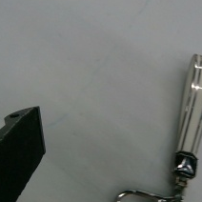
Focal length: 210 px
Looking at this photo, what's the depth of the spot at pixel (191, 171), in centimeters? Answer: It's 13.2 cm away.
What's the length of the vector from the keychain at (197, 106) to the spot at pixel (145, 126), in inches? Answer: Best guess: 1.6 in.
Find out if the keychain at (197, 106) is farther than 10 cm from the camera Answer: yes
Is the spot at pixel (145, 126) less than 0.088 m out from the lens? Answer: no
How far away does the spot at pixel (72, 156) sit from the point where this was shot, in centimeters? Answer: Approximately 14.8 cm.
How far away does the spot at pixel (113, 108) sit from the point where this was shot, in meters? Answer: 0.157 m, roughly.
